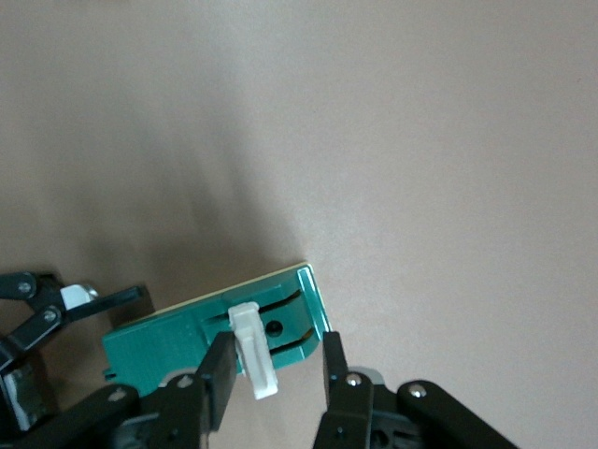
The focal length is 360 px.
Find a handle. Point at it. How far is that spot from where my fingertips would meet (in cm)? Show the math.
Where the fingertips would meet: pixel (277, 357), depth ≈ 16.4 cm
Handle: pixel (254, 359), depth ≈ 15.2 cm
Forward = object depth - fingertip depth = 15.2 - 16.4 = -1.2 cm
Right of the fingertips ≈ -0.9 cm
Down from the fingertips ≈ -0.3 cm
Straight-line distance = √(forward² + right² + down²) = √((-1.2)² + (-0.9)² + (-0.3)²) = 1.5 cm
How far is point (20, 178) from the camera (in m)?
0.216
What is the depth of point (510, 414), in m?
0.242
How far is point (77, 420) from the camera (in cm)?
10.1
